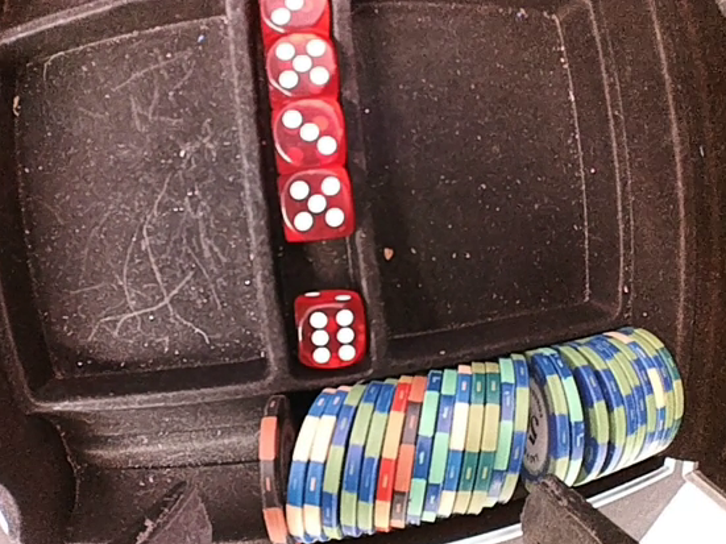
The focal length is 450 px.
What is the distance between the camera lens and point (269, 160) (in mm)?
103

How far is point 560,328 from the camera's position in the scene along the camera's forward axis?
114 millimetres

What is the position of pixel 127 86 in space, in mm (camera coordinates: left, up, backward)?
(61, 48, -99)

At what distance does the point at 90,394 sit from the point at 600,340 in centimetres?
13.4

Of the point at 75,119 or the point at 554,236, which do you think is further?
the point at 554,236

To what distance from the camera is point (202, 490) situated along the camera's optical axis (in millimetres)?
114

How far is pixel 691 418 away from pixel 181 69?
0.169 meters

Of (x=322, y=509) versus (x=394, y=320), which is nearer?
(x=322, y=509)

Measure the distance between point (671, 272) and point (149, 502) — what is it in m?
0.157

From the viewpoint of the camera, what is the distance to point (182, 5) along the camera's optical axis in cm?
9.1

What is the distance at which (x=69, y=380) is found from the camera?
0.346 ft

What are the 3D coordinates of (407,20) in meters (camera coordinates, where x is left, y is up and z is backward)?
(-0.012, 0.067, -0.107)

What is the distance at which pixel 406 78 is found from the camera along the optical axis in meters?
0.109

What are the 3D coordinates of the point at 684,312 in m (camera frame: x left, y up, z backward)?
(-0.083, -0.010, -0.095)

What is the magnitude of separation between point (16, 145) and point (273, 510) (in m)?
0.115

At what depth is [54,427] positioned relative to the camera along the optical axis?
10.6 centimetres

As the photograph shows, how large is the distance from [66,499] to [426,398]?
11.0 centimetres

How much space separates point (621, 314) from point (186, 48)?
139 millimetres

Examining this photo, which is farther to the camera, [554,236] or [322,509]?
[554,236]

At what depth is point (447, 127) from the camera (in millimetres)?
113

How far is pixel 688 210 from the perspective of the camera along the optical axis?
0.091 metres
